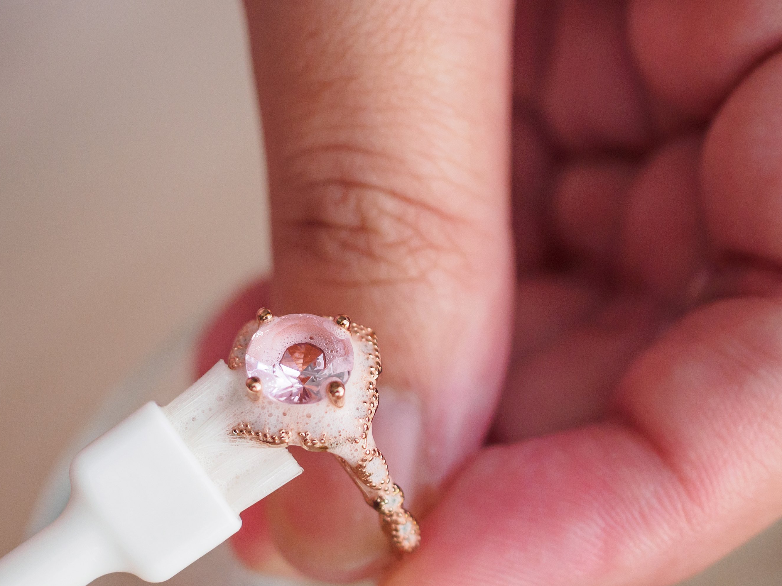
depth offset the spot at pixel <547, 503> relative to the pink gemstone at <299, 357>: 0.022 m
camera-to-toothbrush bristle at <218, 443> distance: 0.098 m
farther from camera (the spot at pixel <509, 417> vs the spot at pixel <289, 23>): The spot at pixel <509, 417>
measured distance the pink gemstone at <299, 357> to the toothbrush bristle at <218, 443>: 0.010 m
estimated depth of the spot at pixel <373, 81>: 0.115 m
